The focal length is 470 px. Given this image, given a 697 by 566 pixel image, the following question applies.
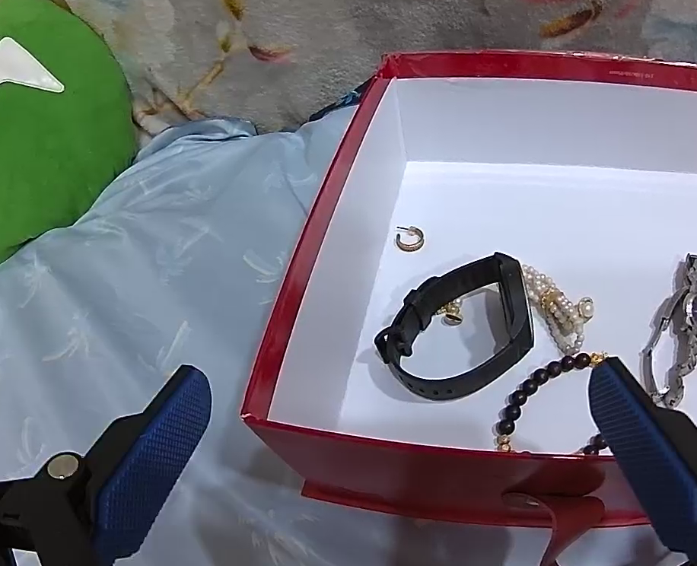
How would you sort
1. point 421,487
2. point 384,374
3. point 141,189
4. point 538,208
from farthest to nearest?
point 141,189
point 538,208
point 384,374
point 421,487

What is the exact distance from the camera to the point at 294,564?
0.18m

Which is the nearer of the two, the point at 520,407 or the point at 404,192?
the point at 520,407

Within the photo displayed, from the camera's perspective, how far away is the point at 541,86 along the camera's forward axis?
0.26 m

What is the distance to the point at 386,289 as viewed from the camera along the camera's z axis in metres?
0.27

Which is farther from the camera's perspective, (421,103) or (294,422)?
(421,103)

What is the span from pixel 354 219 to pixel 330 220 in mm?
32

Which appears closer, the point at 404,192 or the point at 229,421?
the point at 229,421

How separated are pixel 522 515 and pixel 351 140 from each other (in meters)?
0.19

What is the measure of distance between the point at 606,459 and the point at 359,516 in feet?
0.40

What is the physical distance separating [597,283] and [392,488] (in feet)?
0.55

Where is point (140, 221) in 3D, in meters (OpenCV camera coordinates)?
(-0.177, -0.047, 0.367)

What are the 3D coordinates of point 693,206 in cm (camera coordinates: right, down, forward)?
(23.8, -4.7, 25.8)

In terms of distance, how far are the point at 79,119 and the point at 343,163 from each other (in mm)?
339

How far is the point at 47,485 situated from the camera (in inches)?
2.55

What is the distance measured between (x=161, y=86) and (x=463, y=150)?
0.33 m

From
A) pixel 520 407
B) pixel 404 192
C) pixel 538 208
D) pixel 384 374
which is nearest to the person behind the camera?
pixel 520 407

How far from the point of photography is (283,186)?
1.163ft

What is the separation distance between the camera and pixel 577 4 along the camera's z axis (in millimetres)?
283

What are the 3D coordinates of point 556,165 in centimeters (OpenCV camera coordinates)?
(14.9, -8.2, 30.4)

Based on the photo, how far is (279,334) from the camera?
16.4cm

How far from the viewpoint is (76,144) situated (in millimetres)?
400

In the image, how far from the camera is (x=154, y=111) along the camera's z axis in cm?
47.1
